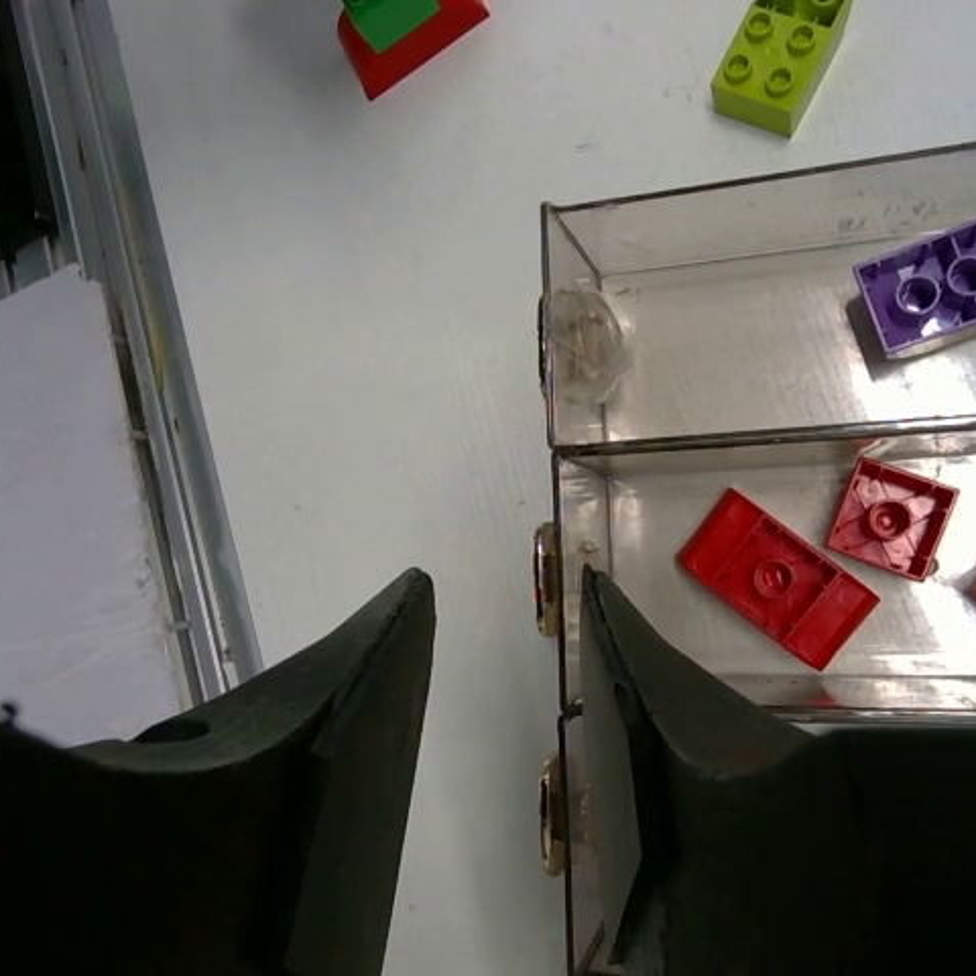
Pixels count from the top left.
[request] Are the parallel jaws to the right of the green brick at <775, 62>? Yes or no?
[reply] No
[request] If we drive the gripper forward 37cm, do the fingertips stop short of the point where they'd be even with the green brick at <775, 62>? Yes or no?
[reply] No
